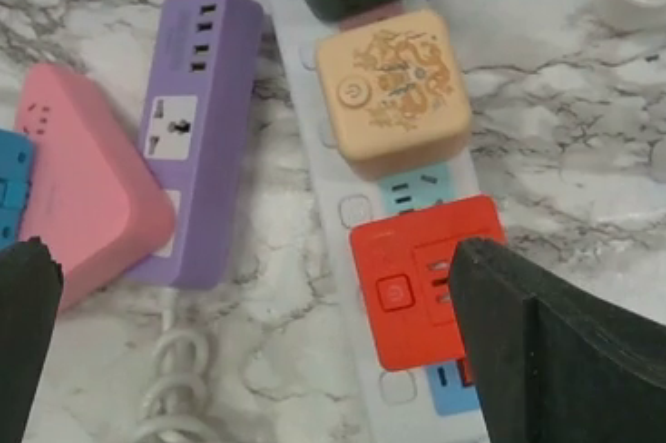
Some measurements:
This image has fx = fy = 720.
The pink triangular socket block at (x=100, y=211) sits 34.5 cm from the camera.
In this image, the long white power strip at (x=407, y=402) sits on the gripper's right.
The along-axis distance from the fingertips to the long white power strip at (x=407, y=402) works out to 4.6 cm.
